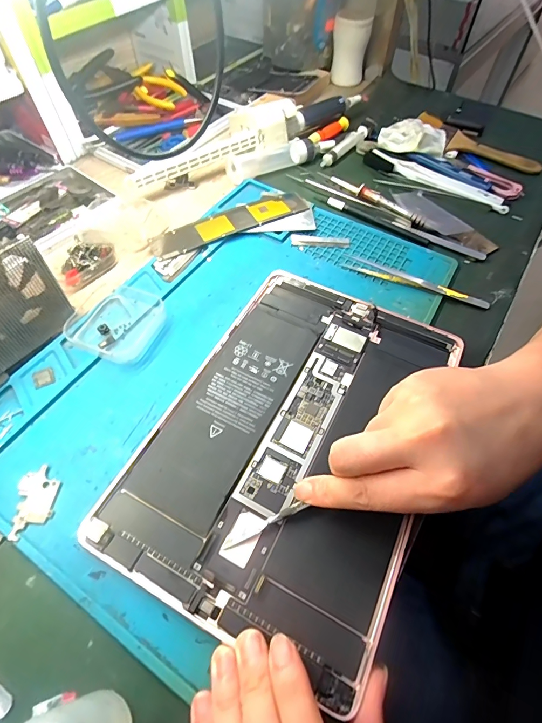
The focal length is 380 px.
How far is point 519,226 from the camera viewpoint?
1.255 ft

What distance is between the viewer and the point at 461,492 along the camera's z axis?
176mm

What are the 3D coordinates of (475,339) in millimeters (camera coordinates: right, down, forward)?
(172, -19, 315)

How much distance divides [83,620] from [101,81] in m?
0.605

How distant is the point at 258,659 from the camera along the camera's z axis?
191mm

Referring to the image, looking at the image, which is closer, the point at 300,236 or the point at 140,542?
the point at 140,542

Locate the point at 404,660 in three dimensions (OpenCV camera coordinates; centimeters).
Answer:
(14.0, 31.0, 41.1)

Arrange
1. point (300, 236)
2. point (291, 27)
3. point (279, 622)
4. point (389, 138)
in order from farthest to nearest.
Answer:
1. point (291, 27)
2. point (389, 138)
3. point (300, 236)
4. point (279, 622)

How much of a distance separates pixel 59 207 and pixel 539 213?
50.9 centimetres

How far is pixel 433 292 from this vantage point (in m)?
0.334

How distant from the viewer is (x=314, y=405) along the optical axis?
278 millimetres

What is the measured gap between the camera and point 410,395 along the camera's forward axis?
20.6 centimetres

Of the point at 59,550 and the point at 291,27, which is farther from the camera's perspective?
the point at 291,27

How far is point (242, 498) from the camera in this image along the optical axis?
0.244 meters

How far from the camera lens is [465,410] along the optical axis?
0.627 feet

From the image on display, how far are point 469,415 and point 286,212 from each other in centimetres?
28.2

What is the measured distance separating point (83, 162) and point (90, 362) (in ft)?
0.990

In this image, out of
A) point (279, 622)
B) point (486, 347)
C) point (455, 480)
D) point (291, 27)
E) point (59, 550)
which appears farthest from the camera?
point (291, 27)

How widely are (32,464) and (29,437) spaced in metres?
0.020

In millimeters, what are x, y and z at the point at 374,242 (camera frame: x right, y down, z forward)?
(104, -119, 374)

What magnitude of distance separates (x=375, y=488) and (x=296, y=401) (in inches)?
3.74

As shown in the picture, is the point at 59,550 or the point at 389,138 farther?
the point at 389,138

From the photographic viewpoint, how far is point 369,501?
7.92 inches
